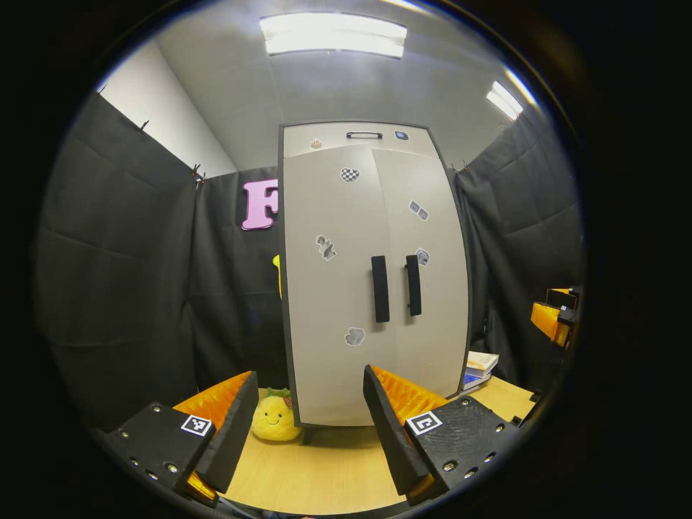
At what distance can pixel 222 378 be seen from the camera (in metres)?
1.04

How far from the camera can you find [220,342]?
1067 mm

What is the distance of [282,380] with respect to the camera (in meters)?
1.06

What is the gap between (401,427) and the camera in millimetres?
76

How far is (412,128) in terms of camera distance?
0.61 metres

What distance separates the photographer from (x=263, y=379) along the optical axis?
3.461 ft

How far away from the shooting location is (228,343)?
1.07 meters

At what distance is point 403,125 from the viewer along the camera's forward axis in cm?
60.9
